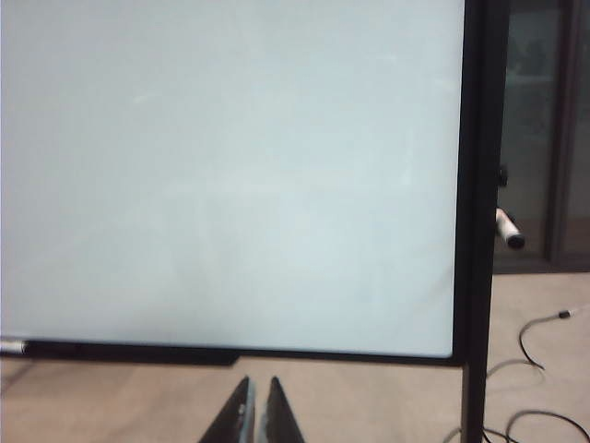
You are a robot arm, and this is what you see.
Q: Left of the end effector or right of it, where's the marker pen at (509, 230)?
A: Right, that's it.
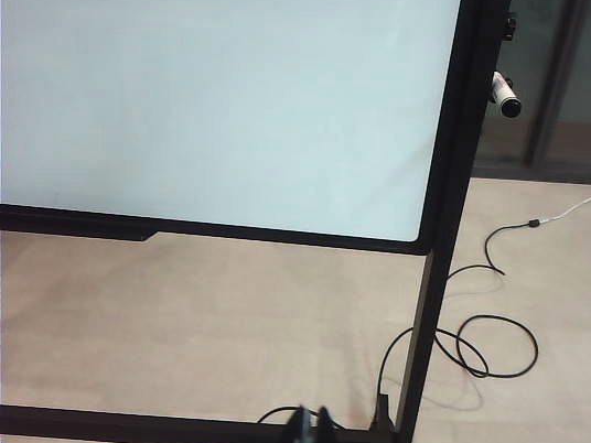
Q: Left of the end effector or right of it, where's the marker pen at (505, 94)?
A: Right, that's it.
